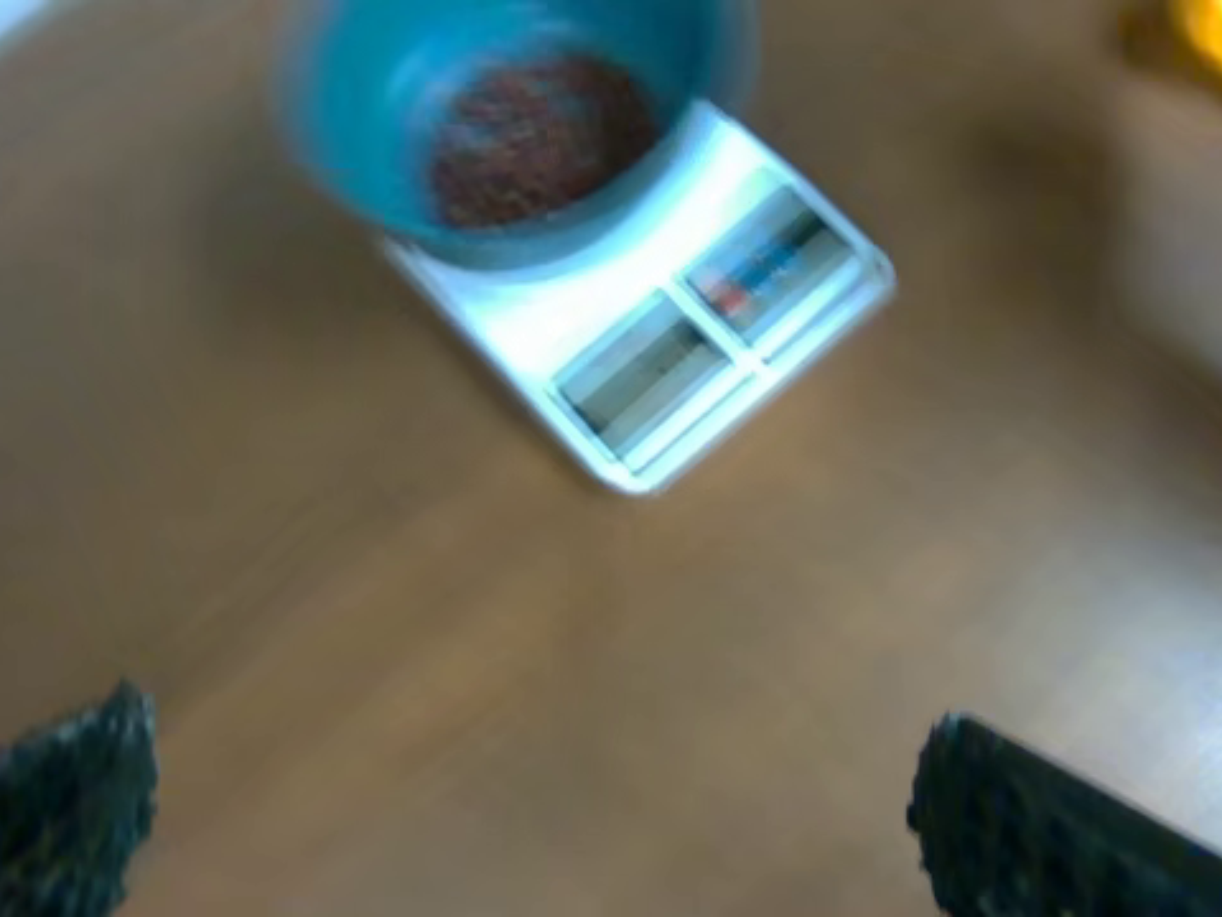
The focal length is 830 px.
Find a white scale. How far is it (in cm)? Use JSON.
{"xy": [653, 334], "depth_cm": 34.8}
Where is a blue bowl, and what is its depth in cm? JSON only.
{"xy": [380, 54], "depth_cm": 35.7}
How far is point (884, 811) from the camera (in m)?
0.302
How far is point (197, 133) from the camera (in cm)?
43.9
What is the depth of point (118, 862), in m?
0.087
